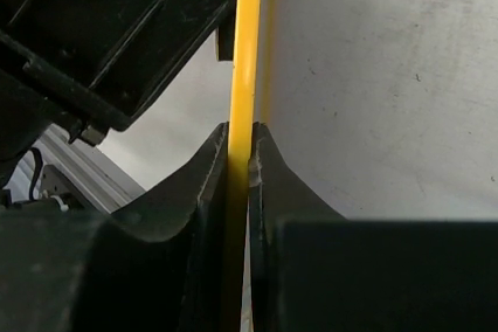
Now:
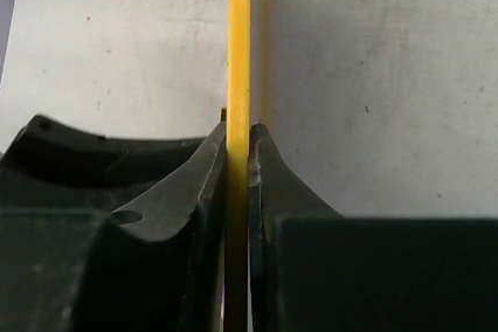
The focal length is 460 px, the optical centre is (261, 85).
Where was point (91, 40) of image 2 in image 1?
out of view
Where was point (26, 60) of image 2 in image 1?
out of view
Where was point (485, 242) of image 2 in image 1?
on the gripper
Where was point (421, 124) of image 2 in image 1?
[479, 100]
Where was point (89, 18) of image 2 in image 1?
out of view
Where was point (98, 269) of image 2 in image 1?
on the gripper
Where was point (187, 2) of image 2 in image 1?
out of view
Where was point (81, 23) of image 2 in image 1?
out of view
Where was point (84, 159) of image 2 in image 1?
moved
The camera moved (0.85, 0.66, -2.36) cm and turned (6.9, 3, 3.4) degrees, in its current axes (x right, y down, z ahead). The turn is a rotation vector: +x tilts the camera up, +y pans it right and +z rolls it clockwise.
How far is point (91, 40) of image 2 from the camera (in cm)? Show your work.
Same point in image 1: out of view, so can't triangulate
Depth by eye: about 51.5 cm
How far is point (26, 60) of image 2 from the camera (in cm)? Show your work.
Same point in image 1: out of view, so can't triangulate
Depth by eye: about 64.0 cm
